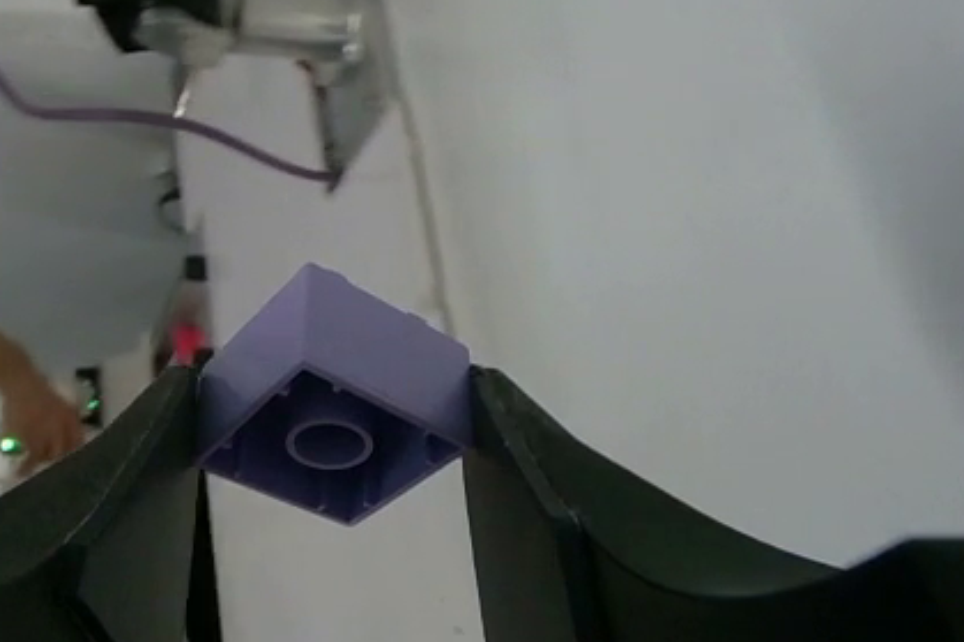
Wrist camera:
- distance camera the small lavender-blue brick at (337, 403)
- 13.4 cm
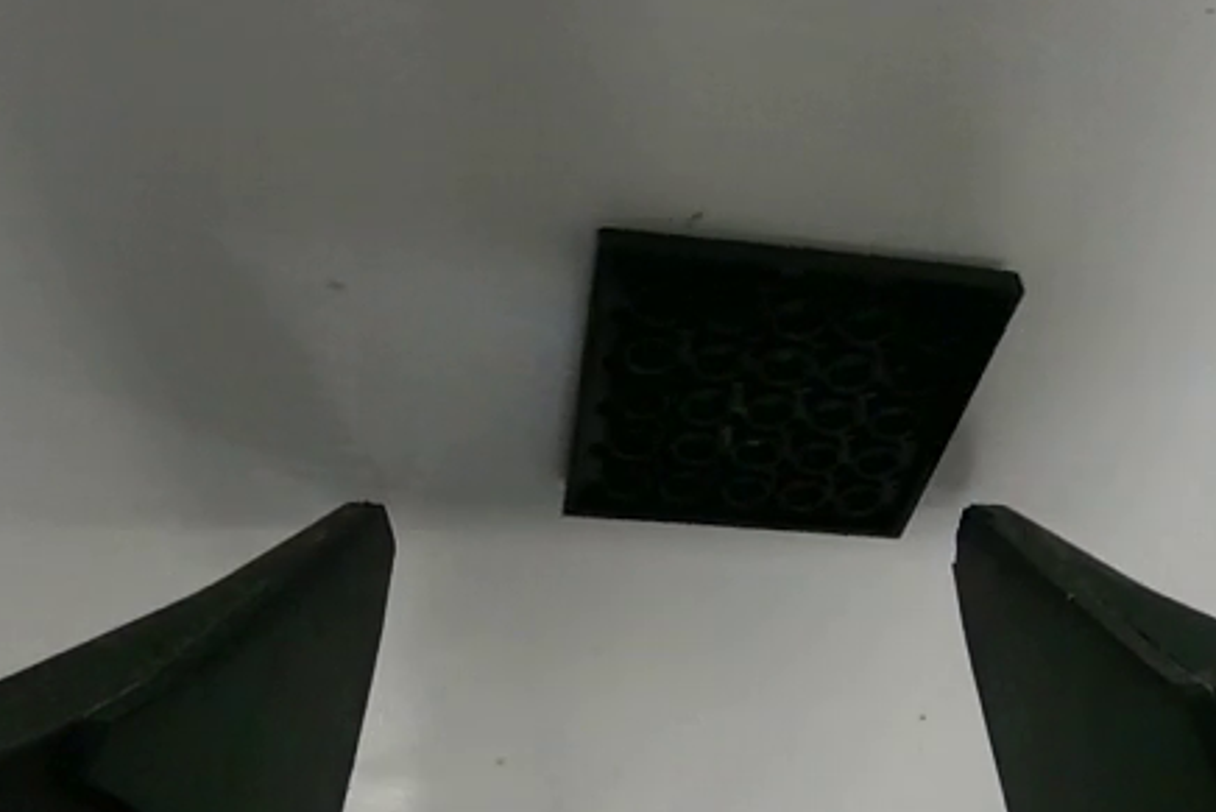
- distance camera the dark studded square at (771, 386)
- 13.3 cm
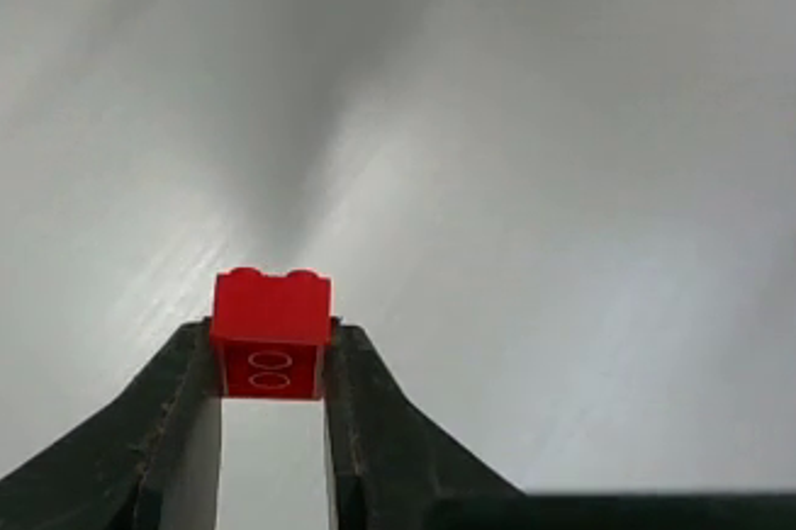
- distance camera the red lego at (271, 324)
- 13.5 cm
